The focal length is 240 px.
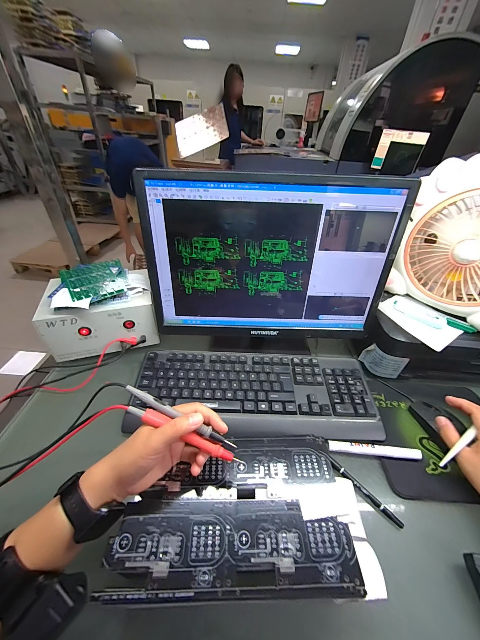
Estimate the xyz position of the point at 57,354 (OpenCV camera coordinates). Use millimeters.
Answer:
(-376, 71, 504)

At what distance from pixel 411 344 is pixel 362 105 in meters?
2.570

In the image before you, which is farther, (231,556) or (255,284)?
(255,284)

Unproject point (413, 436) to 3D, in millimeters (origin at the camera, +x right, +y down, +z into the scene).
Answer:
(302, 202, 426)

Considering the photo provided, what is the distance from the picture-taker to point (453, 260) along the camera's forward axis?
1.428 ft

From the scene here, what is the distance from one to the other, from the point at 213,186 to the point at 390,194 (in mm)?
279

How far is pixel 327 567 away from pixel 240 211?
864 millimetres

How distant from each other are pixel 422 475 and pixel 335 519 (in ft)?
0.689

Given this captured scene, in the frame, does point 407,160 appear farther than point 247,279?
Yes

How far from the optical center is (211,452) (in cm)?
27.3

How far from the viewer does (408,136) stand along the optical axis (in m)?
1.992

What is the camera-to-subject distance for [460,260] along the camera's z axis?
0.424 meters

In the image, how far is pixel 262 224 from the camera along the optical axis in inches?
34.98

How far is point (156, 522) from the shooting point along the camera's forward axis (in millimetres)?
266

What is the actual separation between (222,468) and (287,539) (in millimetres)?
99

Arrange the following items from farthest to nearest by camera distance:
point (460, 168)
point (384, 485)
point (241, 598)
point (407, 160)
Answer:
point (407, 160) > point (460, 168) > point (384, 485) > point (241, 598)

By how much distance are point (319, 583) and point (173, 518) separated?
0.157m

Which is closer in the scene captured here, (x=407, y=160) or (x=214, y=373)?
(x=214, y=373)

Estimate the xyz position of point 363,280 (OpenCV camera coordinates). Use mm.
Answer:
(236, -74, 466)

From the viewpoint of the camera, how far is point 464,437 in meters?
0.360

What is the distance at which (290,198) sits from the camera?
0.388m

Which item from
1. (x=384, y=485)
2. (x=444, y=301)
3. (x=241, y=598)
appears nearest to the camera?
(x=241, y=598)

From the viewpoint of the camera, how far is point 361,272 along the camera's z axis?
45.7cm
